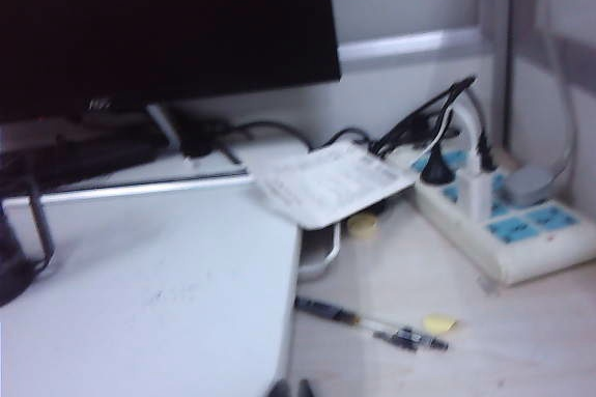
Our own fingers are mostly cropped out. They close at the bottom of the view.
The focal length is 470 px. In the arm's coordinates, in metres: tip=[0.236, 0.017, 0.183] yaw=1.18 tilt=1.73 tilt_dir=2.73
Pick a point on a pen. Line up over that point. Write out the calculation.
Pen: pixel (373, 327)
Spot straight below the gripper: below the picture
Error right in the picture ≈ 0.010 m
Error up in the picture ≈ 0.235 m
Picture right, in the arm's axes = (cos(yaw), sin(yaw)) = (cos(1.18), sin(1.18)) = (0.381, 0.925)
Picture up, in the arm's axes = (-sin(yaw), cos(yaw)) = (-0.925, 0.381)
Move = error right × picture right + error up × picture up = 0.010 × (0.381, 0.925) + 0.235 × (-0.925, 0.381) = (-0.214, 0.099) m
New position = tip + move = (0.236, 0.017) + (-0.214, 0.099) = (0.022, 0.116) m
Length of the move = √((-0.214)² + 0.099²) = 0.236 m
Lined up before the move (within 0.02 m)? 0.236 ≥ 0.02, so no
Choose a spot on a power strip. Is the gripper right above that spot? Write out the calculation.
Power strip: pixel (513, 221)
Spot straight below the gripper: below the picture
Error right in the picture ≈ 0.144 m
Error up in the picture ≈ 0.317 m
Picture right, in the arm's axes = (cos(yaw), sin(yaw)) = (cos(1.18), sin(1.18)) = (0.381, 0.925)
Picture up, in the arm's axes = (-sin(yaw), cos(yaw)) = (-0.925, 0.381)
Move = error right × picture right + error up × picture up = 0.144 × (0.381, 0.925) + 0.317 × (-0.925, 0.381) = (-0.238, 0.254) m
New position = tip + move = (0.236, 0.017) + (-0.238, 0.254) = (-0.002, 0.271) m
Length of the move = √((-0.238)² + 0.254²) = 0.348 m
Lined up (within 0.02 m)? 0.348 ≥ 0.02, so no
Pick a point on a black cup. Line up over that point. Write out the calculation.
Black cup: pixel (16, 257)
Spot straight below the gripper: below the picture
Error right in the picture ≈ -0.262 m
Error up in the picture ≈ 0.247 m
Picture right, in the arm's axes = (cos(yaw), sin(yaw)) = (cos(1.18), sin(1.18)) = (0.381, 0.925)
Picture up, in the arm's axes = (-sin(yaw), cos(yaw)) = (-0.925, 0.381)
Move = error right × picture right + error up × picture up = -0.262 × (0.381, 0.925) + 0.247 × (-0.925, 0.381) = (-0.328, -0.148) m
New position = tip + move = (0.236, 0.017) + (-0.328, -0.148) = (-0.092, -0.131) m
Length of the move = √((-0.328)² + (-0.148)²) = 0.360 m
Lined up before the move (within 0.02 m)? 0.360 ≥ 0.02, so no
